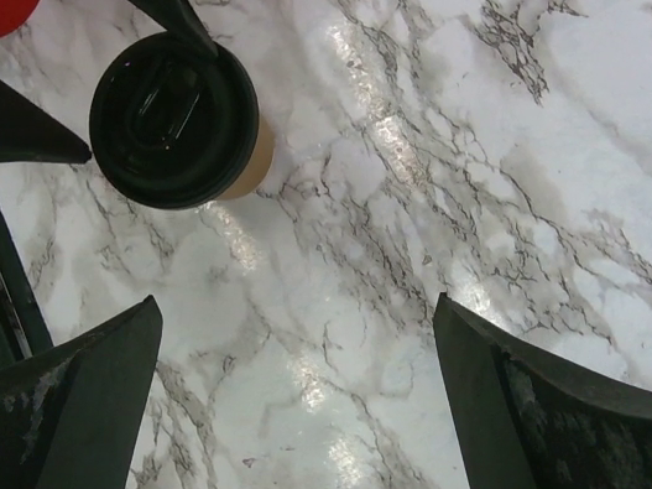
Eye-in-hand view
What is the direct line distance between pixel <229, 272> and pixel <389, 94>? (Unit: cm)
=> Roughly 15.9 cm in a straight line.
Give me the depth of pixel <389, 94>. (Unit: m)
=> Looks like 0.316 m.
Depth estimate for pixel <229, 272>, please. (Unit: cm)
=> Its depth is about 33.3 cm.
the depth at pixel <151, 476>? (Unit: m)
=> That's 0.343 m.
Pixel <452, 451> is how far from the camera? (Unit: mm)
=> It's about 309 mm away.
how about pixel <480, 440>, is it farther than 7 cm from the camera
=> yes
